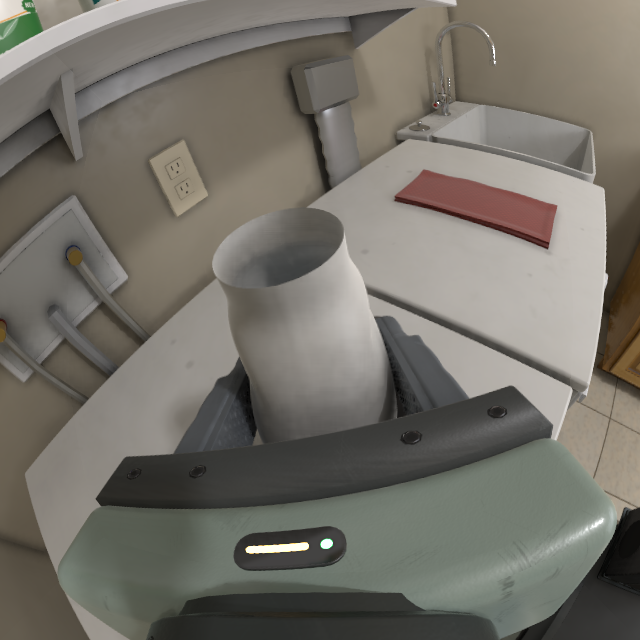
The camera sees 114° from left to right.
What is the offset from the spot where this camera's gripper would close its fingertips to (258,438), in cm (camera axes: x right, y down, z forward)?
(-6.7, 11.1, 14.5)

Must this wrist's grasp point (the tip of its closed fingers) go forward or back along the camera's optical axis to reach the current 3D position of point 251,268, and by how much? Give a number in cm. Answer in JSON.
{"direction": "back", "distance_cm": 5.4}

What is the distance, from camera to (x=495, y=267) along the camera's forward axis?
42.0 cm

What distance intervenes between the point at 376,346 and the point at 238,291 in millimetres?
62

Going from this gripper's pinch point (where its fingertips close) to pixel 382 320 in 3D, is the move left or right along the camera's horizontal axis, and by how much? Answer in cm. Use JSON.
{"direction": "right", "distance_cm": 3.3}

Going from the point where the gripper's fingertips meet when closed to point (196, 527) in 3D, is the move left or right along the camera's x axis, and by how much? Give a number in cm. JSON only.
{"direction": "left", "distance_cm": 2.4}

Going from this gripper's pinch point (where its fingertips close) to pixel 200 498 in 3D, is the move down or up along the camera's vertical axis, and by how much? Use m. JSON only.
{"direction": "down", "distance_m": 0.021}

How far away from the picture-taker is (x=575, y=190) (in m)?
0.52

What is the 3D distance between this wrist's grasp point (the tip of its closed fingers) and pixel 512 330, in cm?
28.6

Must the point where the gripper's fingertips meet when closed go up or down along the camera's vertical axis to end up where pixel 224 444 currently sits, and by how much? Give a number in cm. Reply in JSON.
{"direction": "down", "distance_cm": 2.6}

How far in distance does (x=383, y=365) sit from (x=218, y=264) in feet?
0.24

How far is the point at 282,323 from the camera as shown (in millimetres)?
96

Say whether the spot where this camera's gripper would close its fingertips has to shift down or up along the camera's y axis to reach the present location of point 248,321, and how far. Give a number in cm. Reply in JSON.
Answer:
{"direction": "up", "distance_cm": 1.7}

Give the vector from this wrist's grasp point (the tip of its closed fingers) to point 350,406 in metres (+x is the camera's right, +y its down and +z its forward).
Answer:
(0.010, 0.011, -0.080)

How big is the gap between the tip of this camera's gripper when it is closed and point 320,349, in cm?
8.6

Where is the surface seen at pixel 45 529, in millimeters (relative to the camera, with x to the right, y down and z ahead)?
(-393, 300, 269)

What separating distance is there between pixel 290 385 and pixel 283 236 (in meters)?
0.06

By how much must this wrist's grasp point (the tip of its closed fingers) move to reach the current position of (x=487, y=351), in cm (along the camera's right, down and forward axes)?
(19.4, 1.9, 15.3)

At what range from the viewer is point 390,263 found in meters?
0.47

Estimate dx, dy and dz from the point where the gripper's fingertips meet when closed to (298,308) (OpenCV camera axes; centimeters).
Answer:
(-0.7, -2.1, -9.2)
